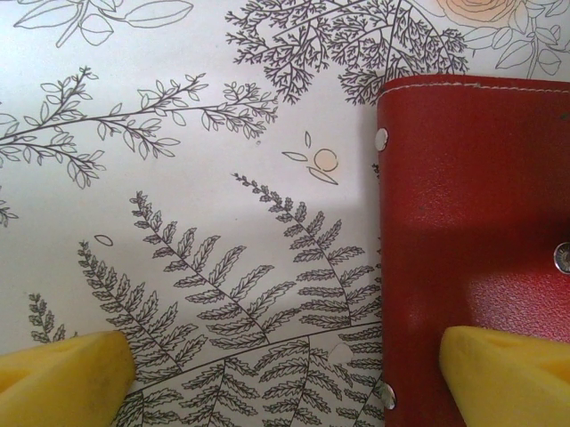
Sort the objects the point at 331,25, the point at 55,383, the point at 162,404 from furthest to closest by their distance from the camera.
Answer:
the point at 331,25 > the point at 162,404 > the point at 55,383

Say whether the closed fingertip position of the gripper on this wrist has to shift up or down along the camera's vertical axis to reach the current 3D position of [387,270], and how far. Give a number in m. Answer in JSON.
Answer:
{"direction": "up", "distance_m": 0.019}

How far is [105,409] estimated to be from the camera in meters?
0.082

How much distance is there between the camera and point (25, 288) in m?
0.092

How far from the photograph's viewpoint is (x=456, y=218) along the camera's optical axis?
9.3cm

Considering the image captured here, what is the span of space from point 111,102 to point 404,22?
98 millimetres

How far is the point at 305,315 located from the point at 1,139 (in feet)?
0.323

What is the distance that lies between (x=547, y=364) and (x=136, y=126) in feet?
0.380

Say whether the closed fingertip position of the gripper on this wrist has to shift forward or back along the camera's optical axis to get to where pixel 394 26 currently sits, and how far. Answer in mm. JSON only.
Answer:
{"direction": "forward", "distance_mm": 23}

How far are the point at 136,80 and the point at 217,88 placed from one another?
24 millimetres

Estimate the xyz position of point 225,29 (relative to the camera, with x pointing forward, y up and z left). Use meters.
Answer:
(0.108, 0.058, 0.019)

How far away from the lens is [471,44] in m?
0.120

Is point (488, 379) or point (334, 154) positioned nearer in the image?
point (488, 379)

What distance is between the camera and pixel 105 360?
8.1 cm

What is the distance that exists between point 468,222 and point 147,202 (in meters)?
0.089

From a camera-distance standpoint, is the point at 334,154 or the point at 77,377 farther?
the point at 334,154

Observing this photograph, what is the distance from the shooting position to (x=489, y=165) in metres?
0.096

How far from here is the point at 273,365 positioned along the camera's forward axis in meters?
0.098

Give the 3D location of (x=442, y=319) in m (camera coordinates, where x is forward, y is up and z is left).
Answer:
(0.092, -0.028, -0.041)

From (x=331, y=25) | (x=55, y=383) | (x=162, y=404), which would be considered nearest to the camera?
(x=55, y=383)

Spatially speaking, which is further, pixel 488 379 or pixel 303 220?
pixel 303 220

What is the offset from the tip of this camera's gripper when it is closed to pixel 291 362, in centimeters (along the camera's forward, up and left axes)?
(0.5, -0.8, 0.1)

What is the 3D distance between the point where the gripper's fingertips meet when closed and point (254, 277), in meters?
0.021

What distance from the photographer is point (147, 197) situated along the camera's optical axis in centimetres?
9.9

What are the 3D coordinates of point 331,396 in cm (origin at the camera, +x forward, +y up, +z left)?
(10.0, -5.3, -1.3)

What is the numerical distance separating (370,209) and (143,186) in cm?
6.8

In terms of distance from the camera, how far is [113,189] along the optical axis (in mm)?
98
